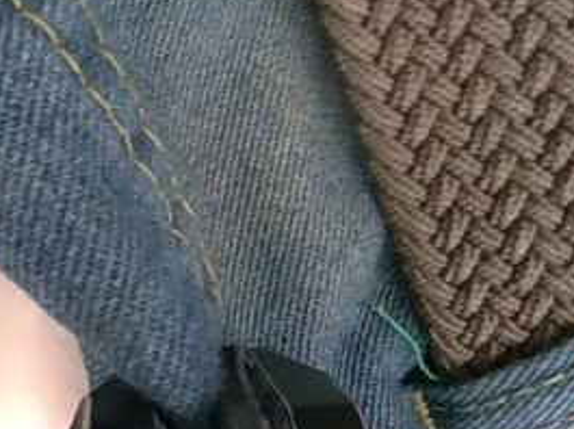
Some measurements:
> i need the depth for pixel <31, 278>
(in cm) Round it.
7 cm.
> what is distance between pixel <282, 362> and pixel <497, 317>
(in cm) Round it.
4 cm.
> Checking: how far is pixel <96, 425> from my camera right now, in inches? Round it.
3 in.
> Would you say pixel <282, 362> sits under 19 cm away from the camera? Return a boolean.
True
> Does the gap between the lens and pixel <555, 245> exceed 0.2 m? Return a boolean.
False
